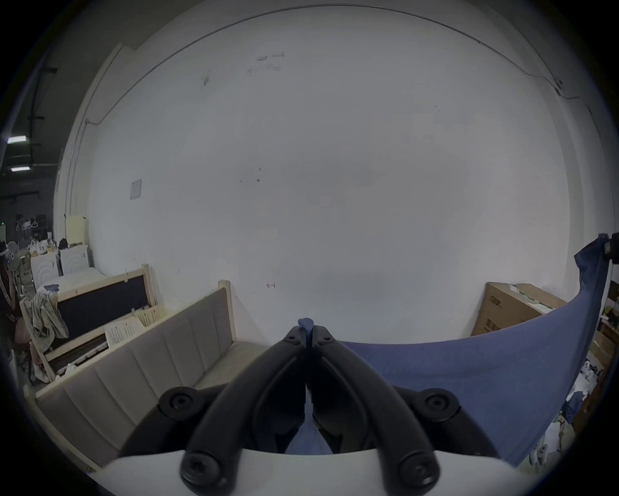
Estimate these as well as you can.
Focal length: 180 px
Relative to the camera, pixel (223,311) sits at a depth of 912 mm.
Relative to the camera, pixel (253,260) sits at a depth of 946 mm.
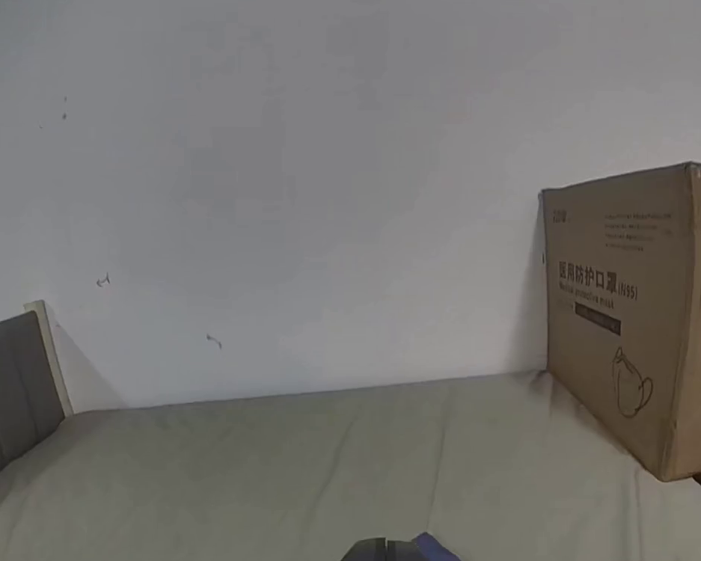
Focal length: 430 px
Relative to the camera, pixel (521,308) sits at a depth of 1087 mm.
Relative to the camera, pixel (315,274) sits at a depth of 1116 mm.
